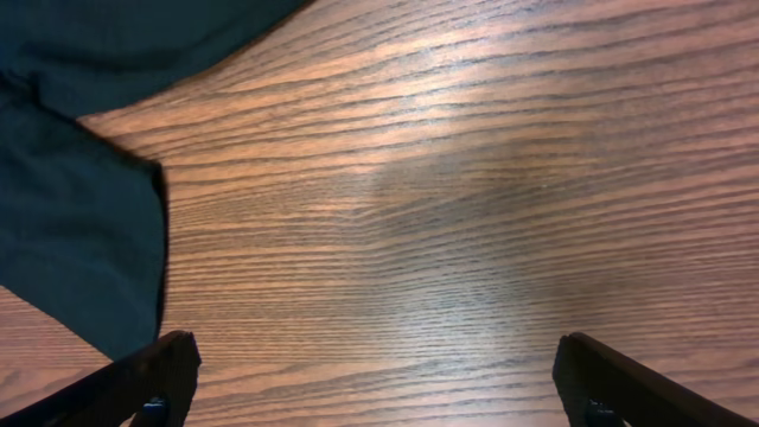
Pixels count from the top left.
Question: gripper to the black garment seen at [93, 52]: go left or go right?
Answer: Left

Question: How far must you still advance to be level with the black garment? A rough figure will do. Write numbers in words.
Answer: Fifteen centimetres

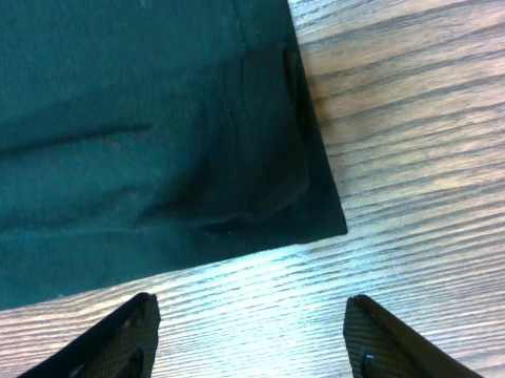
Question: gripper to the black garment seen at [123, 164]: go left or go right?
Answer: Left

Question: How far must you still advance to be level with the black garment seen at [123, 164]? A rough figure will do. Write numbers in words.
Answer: Six centimetres

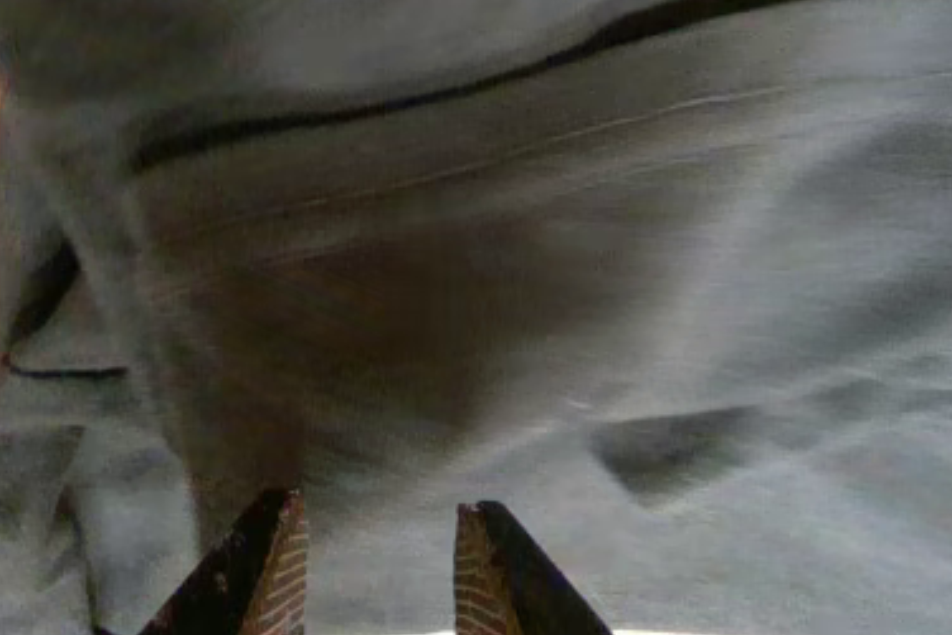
Question: gripper to the black garment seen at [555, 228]: go left or go right?
Answer: Right

Question: How far must you still advance to be level with the black garment? A rough figure will do. Write numbers in words.
Answer: Six centimetres

